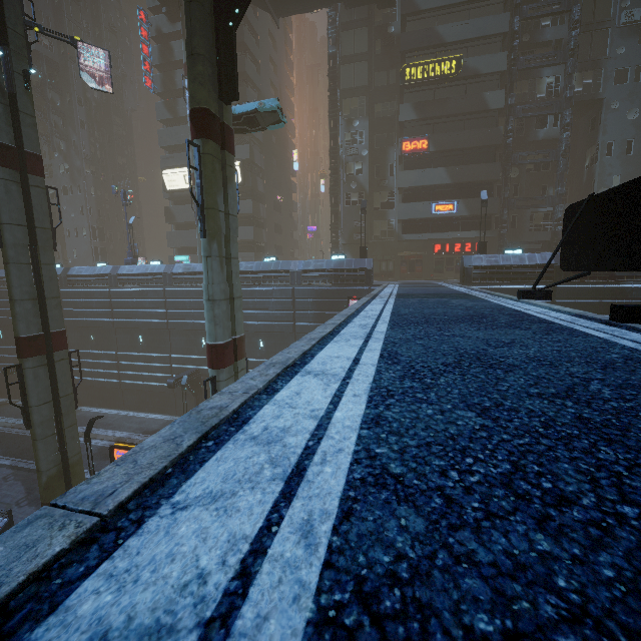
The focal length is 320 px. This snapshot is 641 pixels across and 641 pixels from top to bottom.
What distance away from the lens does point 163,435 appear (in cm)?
179

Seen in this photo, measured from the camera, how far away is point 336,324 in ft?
18.3

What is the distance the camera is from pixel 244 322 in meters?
26.9

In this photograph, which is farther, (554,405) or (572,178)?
(572,178)

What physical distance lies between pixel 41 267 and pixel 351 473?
21.2 metres

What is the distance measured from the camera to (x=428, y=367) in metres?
3.04

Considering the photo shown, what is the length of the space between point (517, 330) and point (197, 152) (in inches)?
483

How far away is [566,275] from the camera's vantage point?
69.2ft

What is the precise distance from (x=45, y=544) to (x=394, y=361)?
9.11 feet

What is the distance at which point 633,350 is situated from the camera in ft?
11.5

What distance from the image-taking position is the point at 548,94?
2992 cm

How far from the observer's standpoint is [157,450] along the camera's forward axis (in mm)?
1630

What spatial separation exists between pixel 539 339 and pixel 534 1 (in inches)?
1644

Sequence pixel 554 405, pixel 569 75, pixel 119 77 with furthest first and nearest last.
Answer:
pixel 119 77
pixel 569 75
pixel 554 405

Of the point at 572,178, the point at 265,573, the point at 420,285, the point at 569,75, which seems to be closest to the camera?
the point at 265,573

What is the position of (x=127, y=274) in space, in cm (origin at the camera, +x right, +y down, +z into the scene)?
(-1786, -422, 2969)

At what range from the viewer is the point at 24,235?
51.5ft

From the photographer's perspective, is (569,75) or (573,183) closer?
(569,75)

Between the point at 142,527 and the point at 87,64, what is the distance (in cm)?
6707

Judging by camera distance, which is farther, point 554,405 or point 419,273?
point 419,273

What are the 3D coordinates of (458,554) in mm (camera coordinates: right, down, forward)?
(440, 747, 1023)

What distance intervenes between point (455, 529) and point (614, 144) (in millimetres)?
41900

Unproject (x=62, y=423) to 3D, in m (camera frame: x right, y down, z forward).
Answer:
(-14.28, 5.69, 17.75)
